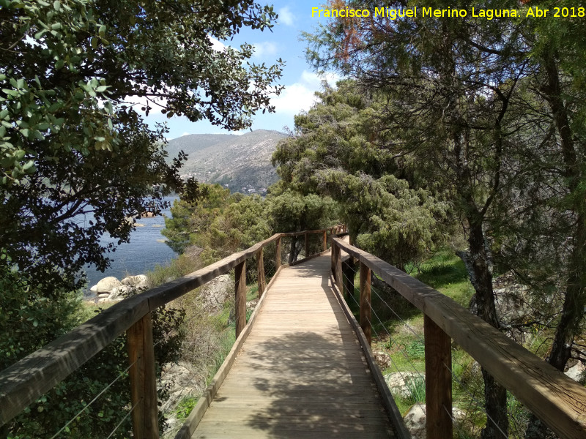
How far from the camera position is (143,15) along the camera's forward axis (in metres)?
3.42

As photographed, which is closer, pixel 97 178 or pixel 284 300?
pixel 97 178

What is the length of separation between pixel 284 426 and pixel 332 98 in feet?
53.2

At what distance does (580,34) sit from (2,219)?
4026 mm

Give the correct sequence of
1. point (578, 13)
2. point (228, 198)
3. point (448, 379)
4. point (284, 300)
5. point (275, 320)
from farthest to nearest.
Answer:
1. point (228, 198)
2. point (284, 300)
3. point (275, 320)
4. point (578, 13)
5. point (448, 379)

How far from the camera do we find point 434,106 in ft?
15.8

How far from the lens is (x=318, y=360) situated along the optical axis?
153 inches

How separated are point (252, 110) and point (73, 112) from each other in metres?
2.80

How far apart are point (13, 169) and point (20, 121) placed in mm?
343

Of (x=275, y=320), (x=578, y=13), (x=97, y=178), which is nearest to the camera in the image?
(x=578, y=13)

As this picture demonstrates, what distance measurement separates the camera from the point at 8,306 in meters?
3.32

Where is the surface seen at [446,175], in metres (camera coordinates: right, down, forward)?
(1.92, -0.54, 5.25)

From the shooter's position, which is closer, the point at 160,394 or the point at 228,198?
the point at 160,394

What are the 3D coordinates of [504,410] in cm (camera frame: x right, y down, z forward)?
(250, 226, 497)

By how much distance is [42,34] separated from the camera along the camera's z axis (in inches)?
74.7

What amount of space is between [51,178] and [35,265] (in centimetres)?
84

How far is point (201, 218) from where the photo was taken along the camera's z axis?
28.9m

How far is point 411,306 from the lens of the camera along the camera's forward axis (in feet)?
46.1

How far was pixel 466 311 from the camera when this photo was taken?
1.71m

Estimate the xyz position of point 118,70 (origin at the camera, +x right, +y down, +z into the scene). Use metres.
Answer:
(-1.41, -1.20, 3.39)

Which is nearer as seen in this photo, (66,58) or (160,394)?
(66,58)

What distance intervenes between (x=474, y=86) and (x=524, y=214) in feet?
4.81

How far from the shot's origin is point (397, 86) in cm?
536
